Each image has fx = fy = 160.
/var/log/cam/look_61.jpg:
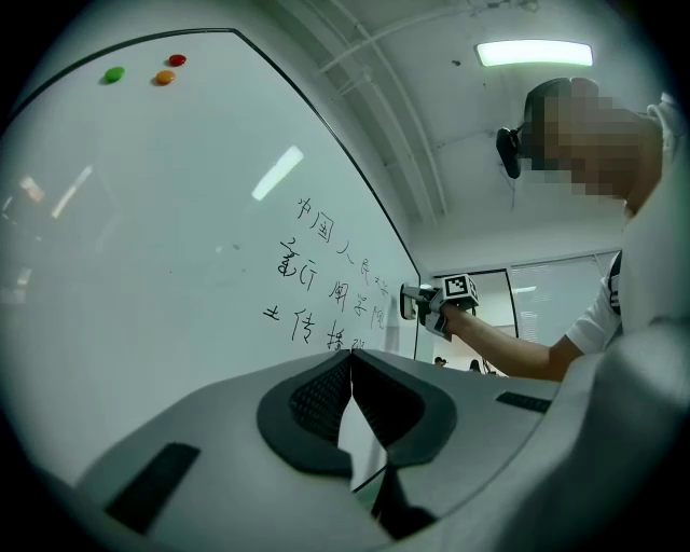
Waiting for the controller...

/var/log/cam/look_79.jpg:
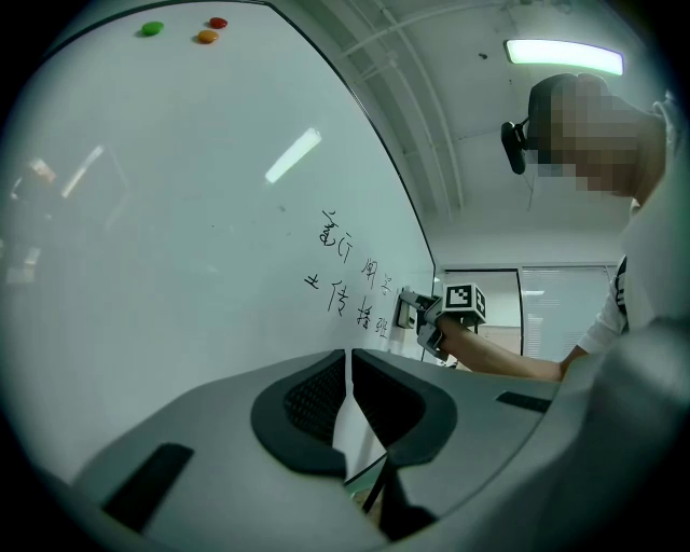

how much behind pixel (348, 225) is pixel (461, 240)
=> 1.69 m
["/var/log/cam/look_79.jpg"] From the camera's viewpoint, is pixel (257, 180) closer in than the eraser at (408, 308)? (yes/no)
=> yes
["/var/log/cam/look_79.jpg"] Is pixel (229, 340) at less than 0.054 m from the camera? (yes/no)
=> no
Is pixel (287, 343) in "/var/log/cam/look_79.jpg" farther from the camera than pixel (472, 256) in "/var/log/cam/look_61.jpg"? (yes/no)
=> no
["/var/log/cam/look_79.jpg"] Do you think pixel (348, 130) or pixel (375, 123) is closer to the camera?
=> pixel (348, 130)
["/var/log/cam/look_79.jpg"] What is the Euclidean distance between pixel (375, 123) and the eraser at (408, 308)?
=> 1.78 m
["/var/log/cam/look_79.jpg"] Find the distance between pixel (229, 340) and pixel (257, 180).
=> 0.16 m
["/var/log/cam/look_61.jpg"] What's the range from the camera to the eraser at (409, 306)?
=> 0.46 m
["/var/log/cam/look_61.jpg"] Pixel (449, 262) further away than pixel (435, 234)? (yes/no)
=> no
